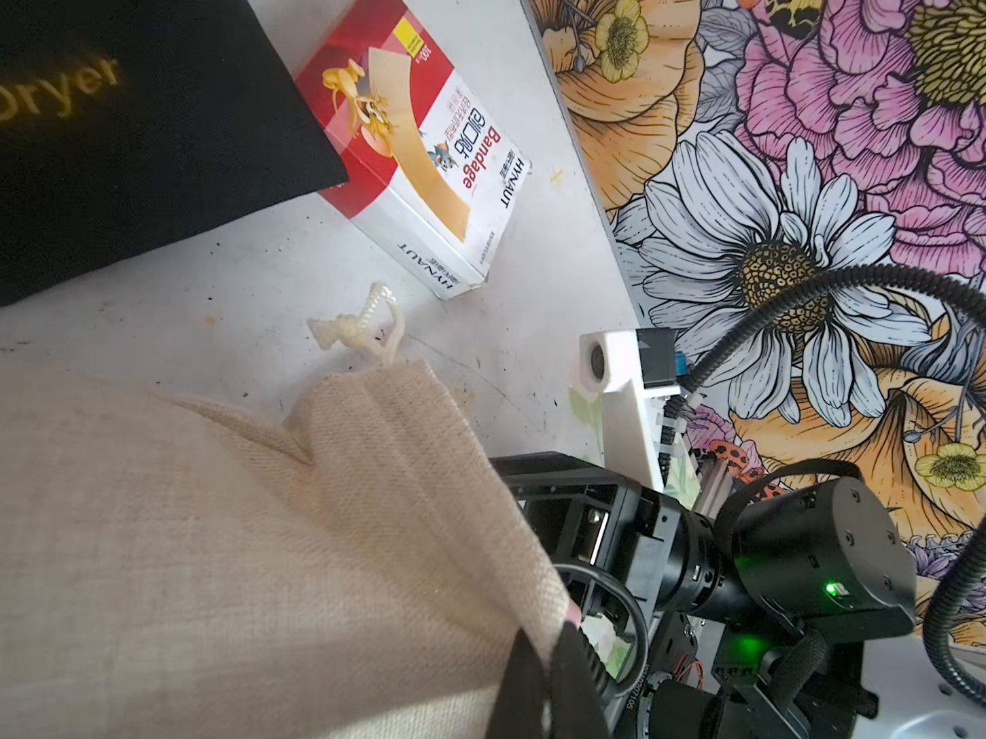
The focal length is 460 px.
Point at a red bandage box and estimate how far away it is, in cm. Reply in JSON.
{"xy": [436, 168], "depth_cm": 27.8}
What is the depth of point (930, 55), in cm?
35.8
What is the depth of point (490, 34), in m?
0.39
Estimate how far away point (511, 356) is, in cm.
36.5
